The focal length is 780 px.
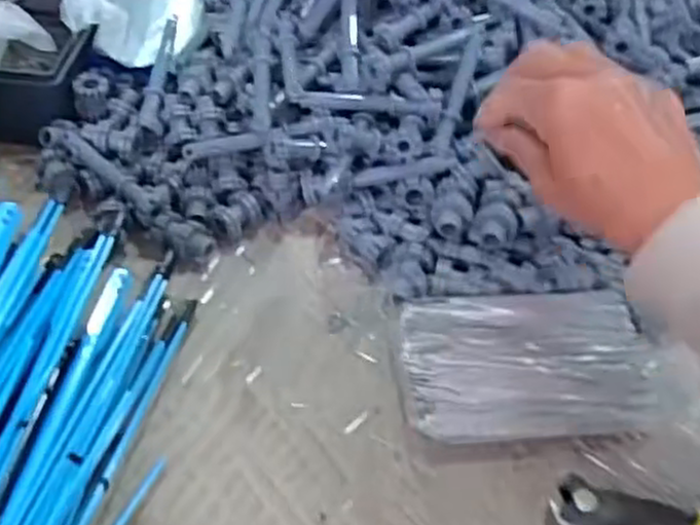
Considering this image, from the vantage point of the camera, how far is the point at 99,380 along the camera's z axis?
0.379 m

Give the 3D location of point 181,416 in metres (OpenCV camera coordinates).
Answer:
(-0.087, 0.079, 0.404)

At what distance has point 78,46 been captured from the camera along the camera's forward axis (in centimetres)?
52.7

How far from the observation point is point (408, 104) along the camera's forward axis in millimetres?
494

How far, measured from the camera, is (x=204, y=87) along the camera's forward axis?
0.517 metres

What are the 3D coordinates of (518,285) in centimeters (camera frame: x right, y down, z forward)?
(9.5, 1.2, 45.6)

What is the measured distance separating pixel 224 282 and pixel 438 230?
0.131 meters

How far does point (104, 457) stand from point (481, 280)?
0.226 metres

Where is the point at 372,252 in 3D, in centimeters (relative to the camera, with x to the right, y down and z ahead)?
(1.3, -0.6, 46.6)

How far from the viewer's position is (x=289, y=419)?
0.405 meters

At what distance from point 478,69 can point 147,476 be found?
0.321 meters

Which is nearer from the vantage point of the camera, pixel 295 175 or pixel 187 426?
pixel 187 426

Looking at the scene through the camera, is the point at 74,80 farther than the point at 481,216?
Yes

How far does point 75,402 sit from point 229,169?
18.8 centimetres

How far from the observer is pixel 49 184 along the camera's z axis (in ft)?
1.611

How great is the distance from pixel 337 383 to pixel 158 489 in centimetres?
10.7

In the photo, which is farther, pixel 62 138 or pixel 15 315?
pixel 62 138

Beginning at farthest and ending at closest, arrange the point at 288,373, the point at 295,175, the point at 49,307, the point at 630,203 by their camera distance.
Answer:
the point at 295,175 > the point at 288,373 > the point at 49,307 > the point at 630,203

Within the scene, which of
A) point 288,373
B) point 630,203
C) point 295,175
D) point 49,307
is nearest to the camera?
point 630,203

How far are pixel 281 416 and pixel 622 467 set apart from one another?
171 millimetres

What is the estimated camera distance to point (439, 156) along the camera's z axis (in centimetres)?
48.6

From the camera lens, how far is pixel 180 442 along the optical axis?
393mm

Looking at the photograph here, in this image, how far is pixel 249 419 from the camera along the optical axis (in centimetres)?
40.4
